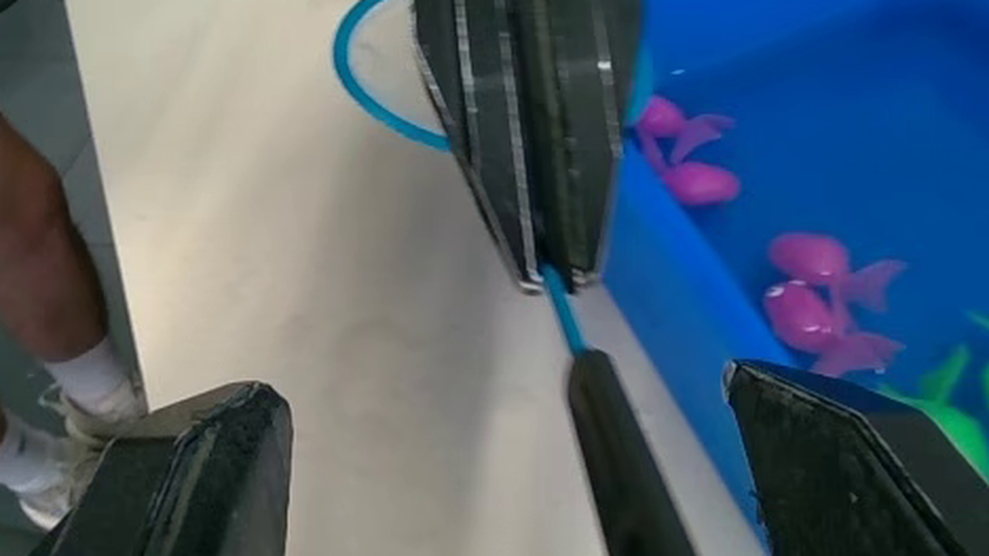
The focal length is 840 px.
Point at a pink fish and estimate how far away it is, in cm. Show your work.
Location: (814, 328)
Edges: (763, 296), (878, 371)
Size in pixels = sqrt((878 - 763)^2 + (371 - 296)^2) = 137 px
True size: about 3.7 cm
Depth = focal length * true size / size in pixels = 840 * 3.7 / 137 = 22.7 cm
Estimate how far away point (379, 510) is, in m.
0.256
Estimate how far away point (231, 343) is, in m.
0.301
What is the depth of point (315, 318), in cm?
30.4
